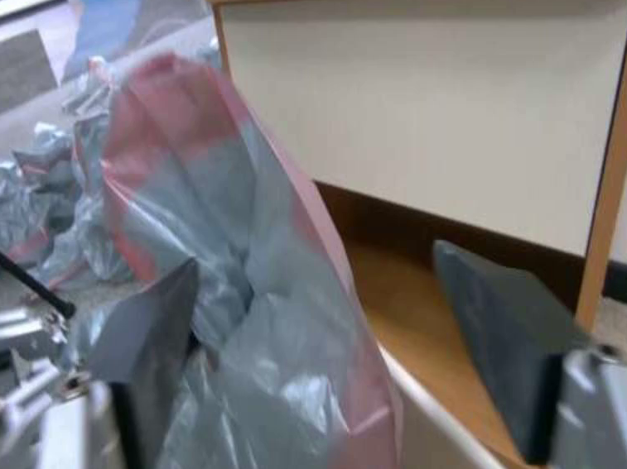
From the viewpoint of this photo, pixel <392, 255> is 696 mm away.
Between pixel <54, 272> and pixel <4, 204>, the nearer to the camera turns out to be pixel <54, 272>.
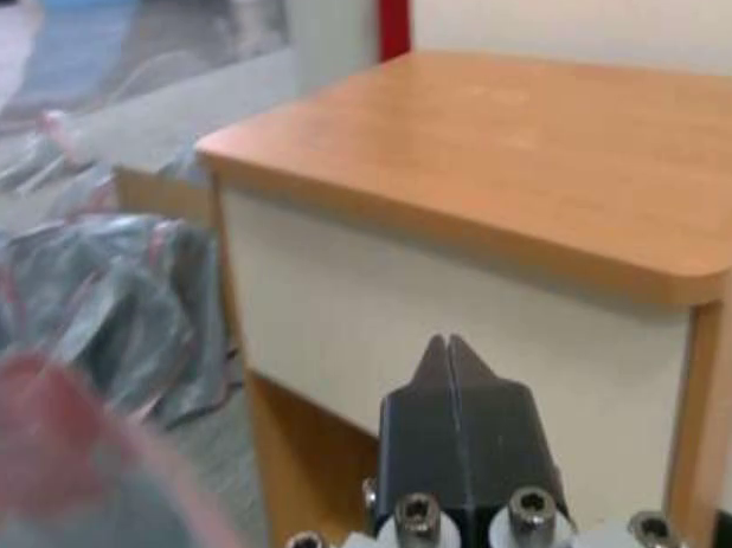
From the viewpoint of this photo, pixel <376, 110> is 522 mm away.
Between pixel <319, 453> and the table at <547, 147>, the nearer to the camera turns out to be the table at <547, 147>.
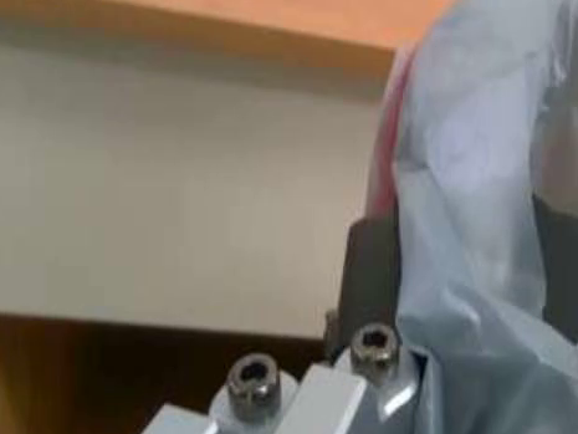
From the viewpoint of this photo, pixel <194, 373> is 684 mm away.
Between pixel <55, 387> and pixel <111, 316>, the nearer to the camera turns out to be pixel <111, 316>.
